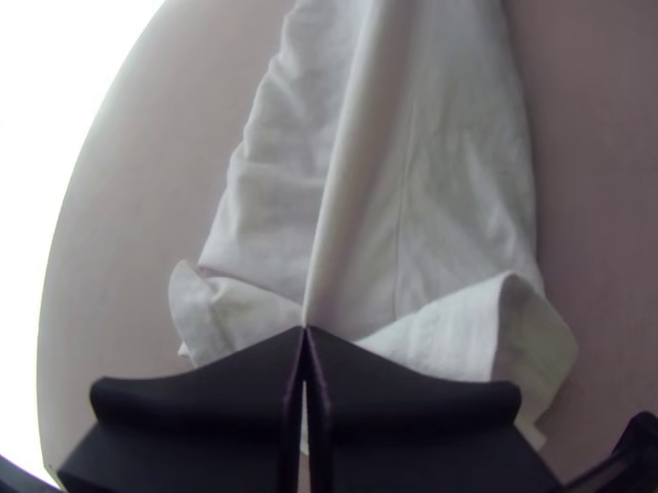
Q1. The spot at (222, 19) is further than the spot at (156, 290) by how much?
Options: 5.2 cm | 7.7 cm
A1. 5.2 cm

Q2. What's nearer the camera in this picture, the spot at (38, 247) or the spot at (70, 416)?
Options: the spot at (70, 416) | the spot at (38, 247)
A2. the spot at (70, 416)

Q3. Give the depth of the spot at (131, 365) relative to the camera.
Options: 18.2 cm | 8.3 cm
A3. 18.2 cm

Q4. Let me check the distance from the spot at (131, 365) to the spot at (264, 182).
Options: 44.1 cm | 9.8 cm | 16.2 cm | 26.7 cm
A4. 16.2 cm

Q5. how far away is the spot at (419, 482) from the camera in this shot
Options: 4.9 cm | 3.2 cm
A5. 3.2 cm

